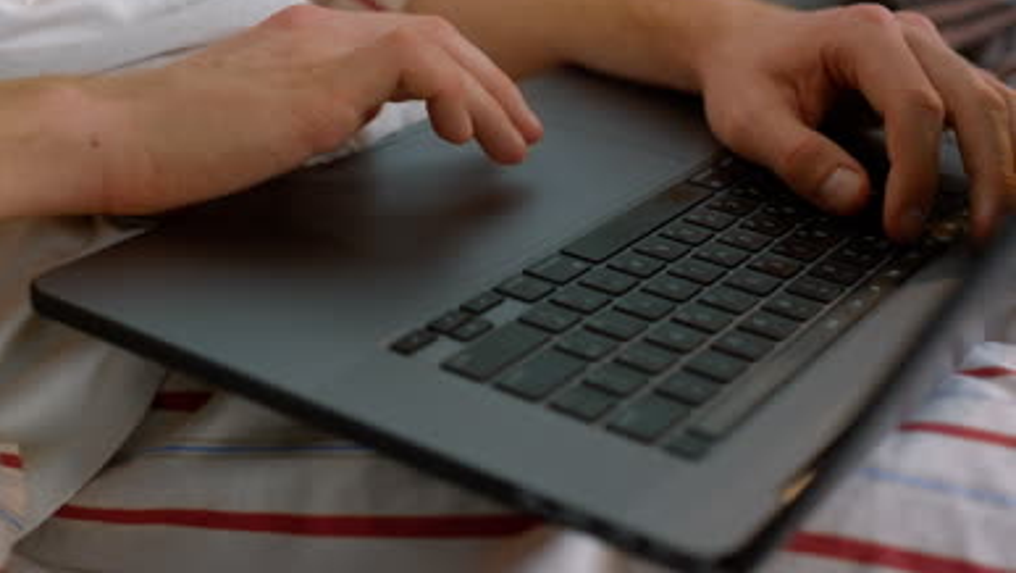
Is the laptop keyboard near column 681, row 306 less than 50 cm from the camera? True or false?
false
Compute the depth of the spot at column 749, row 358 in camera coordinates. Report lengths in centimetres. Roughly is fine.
It's about 73 cm away.
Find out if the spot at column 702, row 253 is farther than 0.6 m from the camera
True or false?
true
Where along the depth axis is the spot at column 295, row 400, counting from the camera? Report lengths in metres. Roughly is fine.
It's about 0.70 m away.
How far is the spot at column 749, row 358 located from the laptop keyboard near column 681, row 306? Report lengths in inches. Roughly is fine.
It's about 2 in.
